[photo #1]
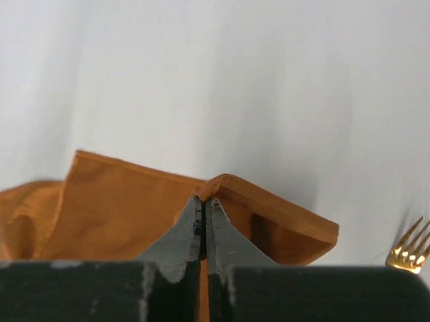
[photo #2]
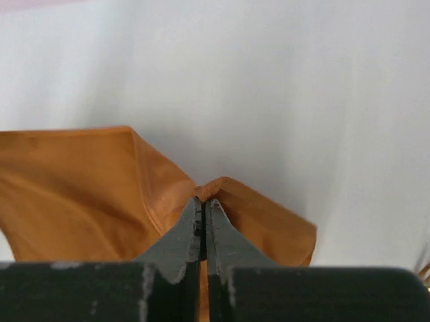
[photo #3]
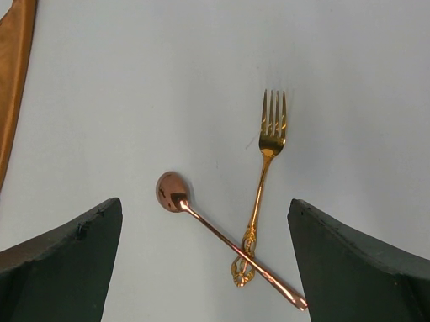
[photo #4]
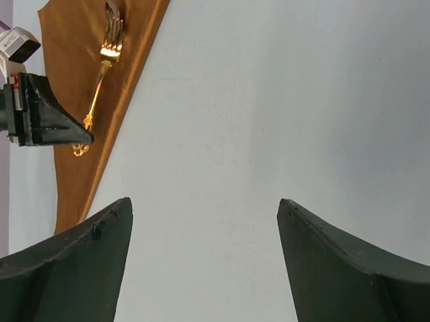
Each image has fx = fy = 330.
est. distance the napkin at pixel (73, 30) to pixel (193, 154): 13.2 inches
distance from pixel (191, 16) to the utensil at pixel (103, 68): 6.9 inches
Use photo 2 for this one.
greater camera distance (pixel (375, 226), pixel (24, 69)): pixel (24, 69)
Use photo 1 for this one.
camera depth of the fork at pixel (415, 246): 12.0 inches
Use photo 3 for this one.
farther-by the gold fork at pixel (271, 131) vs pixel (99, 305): 8.6 inches
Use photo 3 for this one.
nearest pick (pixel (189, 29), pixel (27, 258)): pixel (27, 258)
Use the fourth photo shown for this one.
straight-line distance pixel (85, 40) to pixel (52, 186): 10.6 inches
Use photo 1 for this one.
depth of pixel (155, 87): 17.2 inches
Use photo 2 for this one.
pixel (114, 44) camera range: 21.3 inches
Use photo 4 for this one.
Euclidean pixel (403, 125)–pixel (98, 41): 17.0 inches
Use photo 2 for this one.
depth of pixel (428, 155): 13.8 inches
